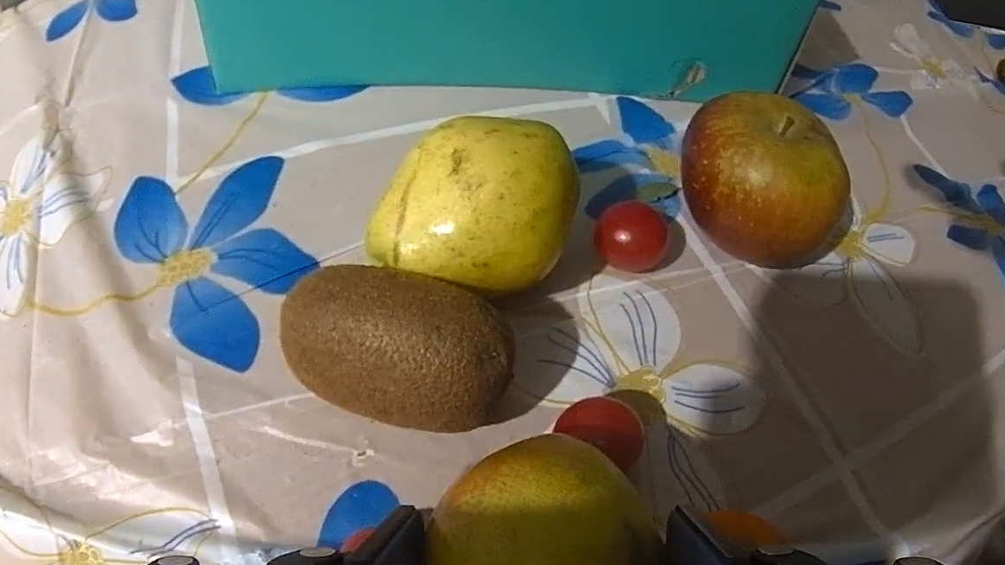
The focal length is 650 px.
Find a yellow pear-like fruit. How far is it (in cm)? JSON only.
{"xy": [475, 205], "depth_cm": 18.6}
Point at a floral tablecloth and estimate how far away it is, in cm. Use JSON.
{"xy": [62, 313], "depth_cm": 20.0}
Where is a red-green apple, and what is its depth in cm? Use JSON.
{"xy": [765, 178], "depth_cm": 21.0}
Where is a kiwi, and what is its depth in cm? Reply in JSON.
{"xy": [397, 348], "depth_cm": 17.1}
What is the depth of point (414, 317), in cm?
17.3
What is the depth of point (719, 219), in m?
0.228
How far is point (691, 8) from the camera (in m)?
0.255
